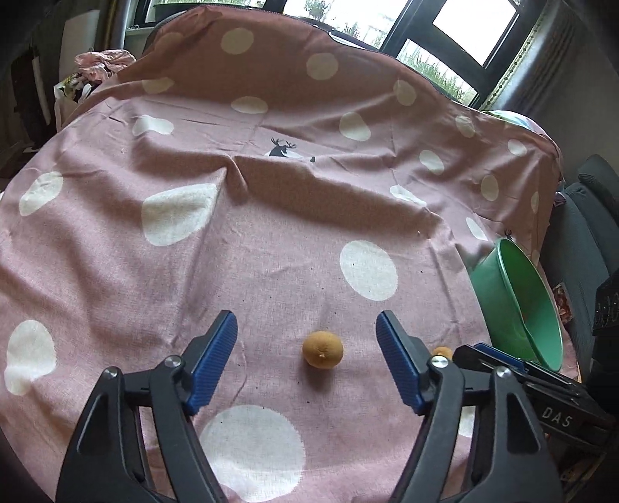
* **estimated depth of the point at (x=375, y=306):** 20.6 centimetres
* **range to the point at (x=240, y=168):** 21.7 centimetres
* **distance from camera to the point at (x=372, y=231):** 26.1 centimetres
